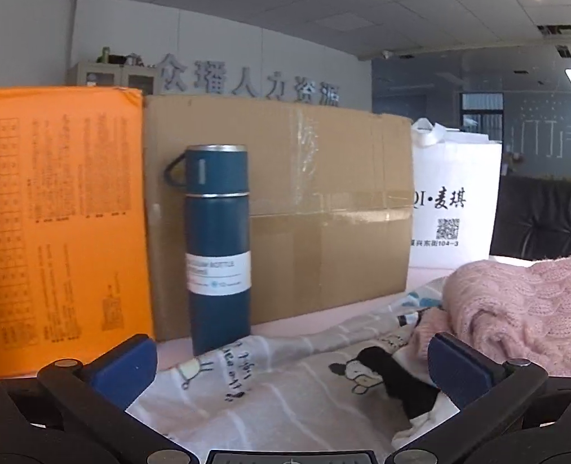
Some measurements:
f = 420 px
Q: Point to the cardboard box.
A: (321, 207)
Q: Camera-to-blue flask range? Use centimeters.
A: 40.1
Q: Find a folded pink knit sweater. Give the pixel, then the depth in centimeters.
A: (540, 304), 28.8cm
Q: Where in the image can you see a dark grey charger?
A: can't see any dark grey charger
